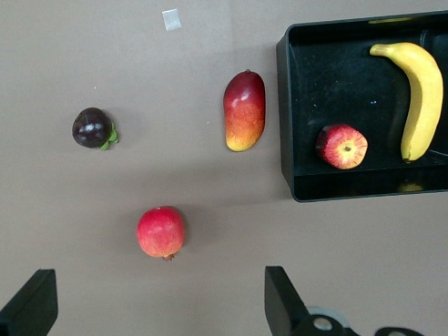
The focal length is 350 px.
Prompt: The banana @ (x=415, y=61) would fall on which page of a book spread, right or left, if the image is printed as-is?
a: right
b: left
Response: a

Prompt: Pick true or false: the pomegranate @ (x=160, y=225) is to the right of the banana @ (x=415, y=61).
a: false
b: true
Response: a

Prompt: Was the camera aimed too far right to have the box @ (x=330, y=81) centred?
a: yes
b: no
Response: b

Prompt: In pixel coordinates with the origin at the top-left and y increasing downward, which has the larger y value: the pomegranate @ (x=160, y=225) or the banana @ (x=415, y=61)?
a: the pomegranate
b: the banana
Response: a

